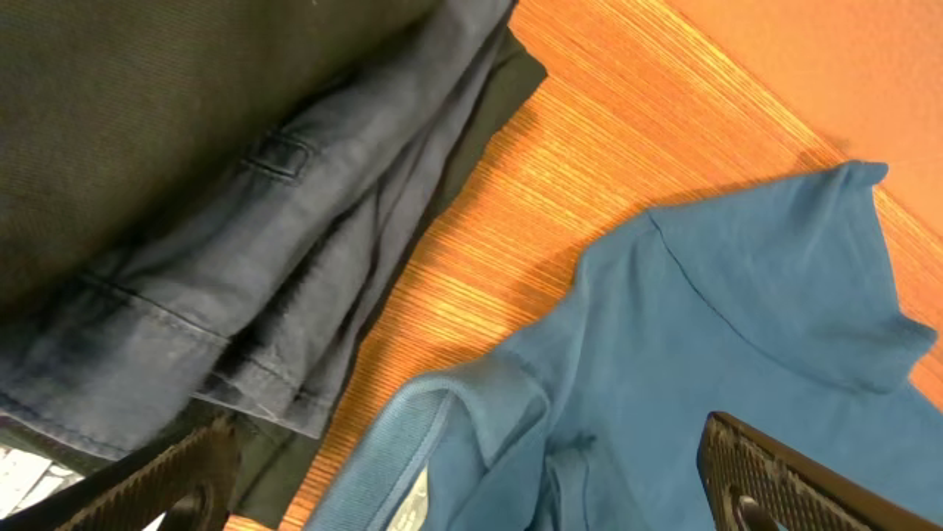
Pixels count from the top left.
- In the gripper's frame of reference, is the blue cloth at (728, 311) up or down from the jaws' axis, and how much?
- down by 0.093 metres
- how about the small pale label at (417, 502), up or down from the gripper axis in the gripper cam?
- down
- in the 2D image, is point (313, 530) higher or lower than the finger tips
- lower
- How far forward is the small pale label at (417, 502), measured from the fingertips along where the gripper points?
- 0.089 metres
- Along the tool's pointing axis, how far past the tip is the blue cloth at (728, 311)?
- 0.198 metres
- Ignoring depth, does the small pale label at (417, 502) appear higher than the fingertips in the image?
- no
